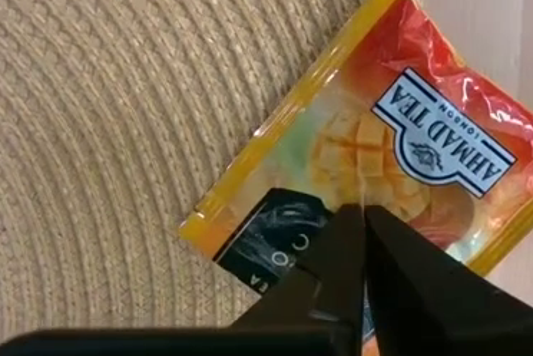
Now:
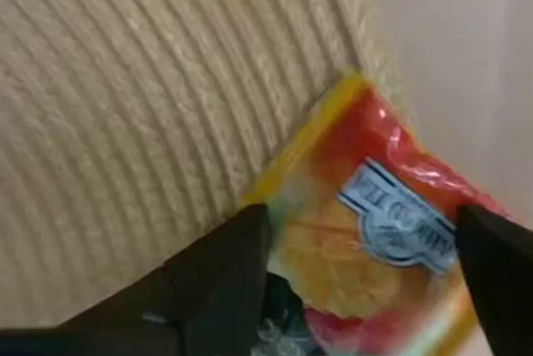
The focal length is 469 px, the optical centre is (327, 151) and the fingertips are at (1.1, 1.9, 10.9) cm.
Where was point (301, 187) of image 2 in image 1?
[333, 101]
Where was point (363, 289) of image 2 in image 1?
[396, 202]
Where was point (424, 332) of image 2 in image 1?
[463, 242]
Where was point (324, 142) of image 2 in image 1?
[359, 54]
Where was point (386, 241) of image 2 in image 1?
[421, 159]
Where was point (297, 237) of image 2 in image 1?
[327, 154]
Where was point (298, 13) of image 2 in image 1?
out of view
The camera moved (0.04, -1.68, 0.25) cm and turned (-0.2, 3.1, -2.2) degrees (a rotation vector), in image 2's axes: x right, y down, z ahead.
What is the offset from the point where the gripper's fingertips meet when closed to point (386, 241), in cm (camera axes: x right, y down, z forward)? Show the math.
Same point in image 1: (421, 159)
Lens distortion: small
Without the rotation = (421, 159) rotated by (0.2, -3.1, 2.2) degrees = (395, 160)
Disparity in y = 160 - 241 = -81 px
Pixels from centre = 160 - 151 = 9 px
Depth = (focal length * move down - pixels from centre * move ahead) / disparity = (469 * (-1.68) - 9 * 0.25) / (-81) = (-787.92 - 2.25) / (-81) = -790.17 / (-81) = 9.8 cm
Right of the camera = (x - centre x) * depth / focal length = (386 - 327) * 9.8 / 469 = 1.2 cm
Down from the camera = (y - centre y) * depth / focal length = (241 - 151) * 9.8 / 469 = 1.9 cm
Offset = (right, down, depth) - fingertips = (1.2, 1.9, 9.8) - (1.1, 1.9, 10.9) = (0.1, 0.0, -1.1) cm
Between the fingers? yes
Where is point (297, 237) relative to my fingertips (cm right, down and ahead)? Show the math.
Same point in image 1: (327, 154)
Lens distortion: small
Without the rotation = (327, 154) rotated by (0.2, -3.1, 2.2) degrees = (302, 152)
Disparity in y = 152 - 237 = -85 px
Pixels from centre = 152 - 151 = 1 px
Depth = (focal length * move down - pixels from centre * move ahead) / disparity = (469 * (-1.68) - 1 * 0.25) / (-85) = (-787.92 - 0.25) / (-85) = -788.17 / (-85) = 9.3 cm
Right of the camera = (x - centre x) * depth / focal length = (297 - 327) * 9.3 / 469 = -0.6 cm
Down from the camera = (y - centre y) * depth / focal length = (237 - 151) * 9.3 / 469 = 1.7 cm
Offset = (right, down, depth) - fingertips = (-0.6, 1.7, 9.3) - (1.1, 1.9, 10.9) = (-1.7, -0.2, -1.6) cm
Between the fingers? yes
